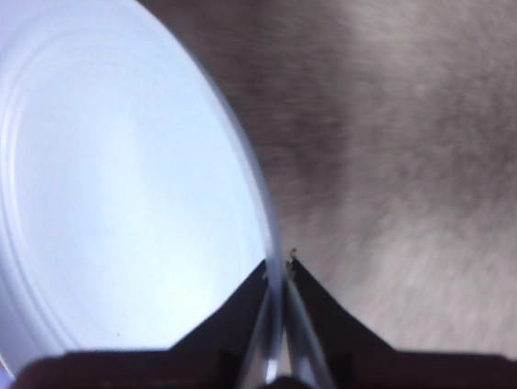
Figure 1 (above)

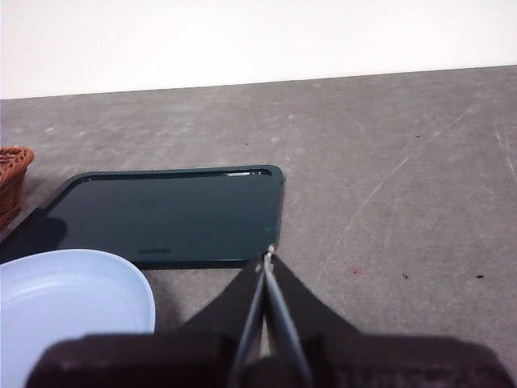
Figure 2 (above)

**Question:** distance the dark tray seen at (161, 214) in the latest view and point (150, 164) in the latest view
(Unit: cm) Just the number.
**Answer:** 12.9

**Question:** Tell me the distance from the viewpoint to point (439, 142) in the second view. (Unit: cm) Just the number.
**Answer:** 44.7

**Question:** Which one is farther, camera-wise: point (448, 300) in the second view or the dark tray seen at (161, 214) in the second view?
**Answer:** dark tray seen at (161, 214) in the second view

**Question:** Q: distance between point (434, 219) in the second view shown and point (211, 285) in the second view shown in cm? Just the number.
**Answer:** 20.4

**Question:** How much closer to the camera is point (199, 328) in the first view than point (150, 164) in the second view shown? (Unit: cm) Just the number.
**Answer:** 38.4

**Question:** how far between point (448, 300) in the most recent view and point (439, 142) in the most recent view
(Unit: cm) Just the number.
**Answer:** 25.0

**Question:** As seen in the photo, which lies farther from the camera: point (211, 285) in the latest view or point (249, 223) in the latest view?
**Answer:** point (249, 223) in the latest view

